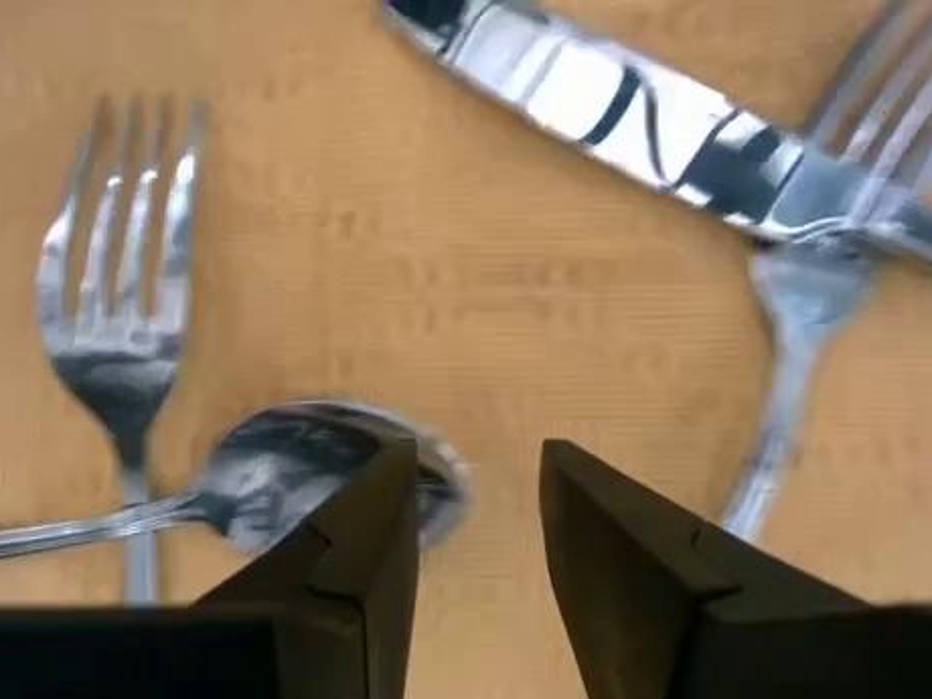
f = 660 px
Scanning the photo from the right edge inward, does the fork located at (x=130, y=304) show up later than the spoon located at (x=282, y=483)?
Answer: yes
Viewed from the camera, which direction does the spoon located at (x=282, y=483) move if it trades places with the fork located at (x=130, y=304): left or right?
Answer: left
If the picture loses rows of pixels from its bottom, does the fork located at (x=130, y=304) outlast the spoon located at (x=282, y=483)?
Answer: yes
